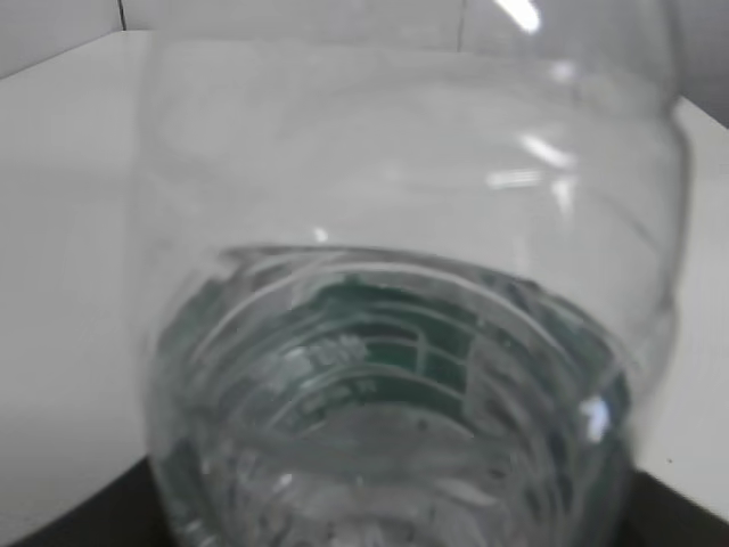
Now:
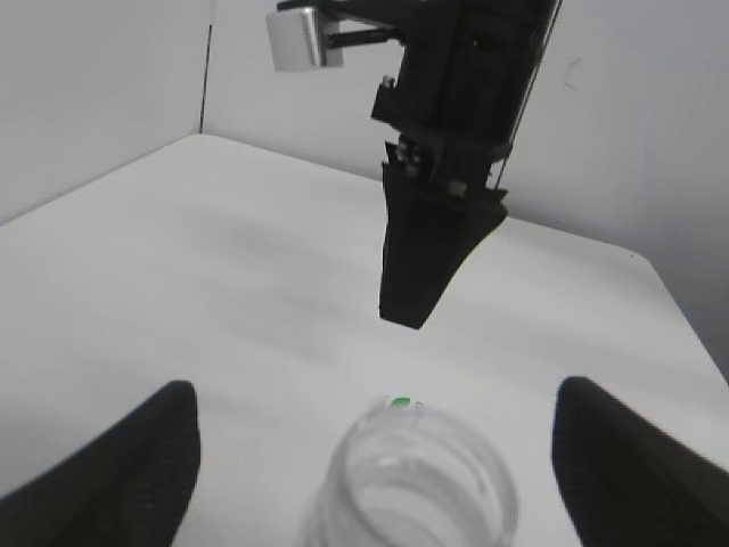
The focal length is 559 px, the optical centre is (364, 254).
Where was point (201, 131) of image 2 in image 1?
[124, 29]
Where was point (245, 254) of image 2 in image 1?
[187, 114]
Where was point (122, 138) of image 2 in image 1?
[27, 32]
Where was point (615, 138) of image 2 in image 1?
out of view
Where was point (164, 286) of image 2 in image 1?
[93, 153]
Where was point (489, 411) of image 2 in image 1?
[498, 203]
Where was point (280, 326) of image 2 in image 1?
[237, 166]
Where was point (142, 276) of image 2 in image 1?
[66, 147]
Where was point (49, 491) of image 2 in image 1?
on the gripper
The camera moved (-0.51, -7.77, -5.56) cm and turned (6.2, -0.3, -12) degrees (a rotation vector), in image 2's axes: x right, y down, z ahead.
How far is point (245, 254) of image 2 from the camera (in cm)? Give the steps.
In image 1: (187, 114)
Lens distortion: small
With the camera's turn undone = (187, 114) rotated by (-6.2, 0.3, 12) degrees = (220, 144)
Shift in y = 144 − 254 = -110 px
Pixels from centre = 144 − 254 = -110 px
Depth = (focal length × move down − pixels from centre × move ahead) / shift = (559 × (-7.77) − (-110) × (-5.56)) / (-110) = (-4343.43 − 611.6) / (-110) = -4955.03 / (-110) = 45.0 cm
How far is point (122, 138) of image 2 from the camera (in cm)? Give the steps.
In image 1: (27, 32)
Lens distortion: small
With the camera's turn undone = (27, 32) rotated by (-6.2, 0.3, 12) degrees = (90, 39)
Shift in y = 39 − 138 = -99 px
Pixels from centre = 39 − 254 = -215 px
Depth = (focal length × move down − pixels from centre × move ahead) / shift = (559 × (-7.77) − (-215) × (-5.56)) / (-99) = (-4343.43 − 1195.4) / (-99) = -5538.83 / (-99) = 55.9 cm
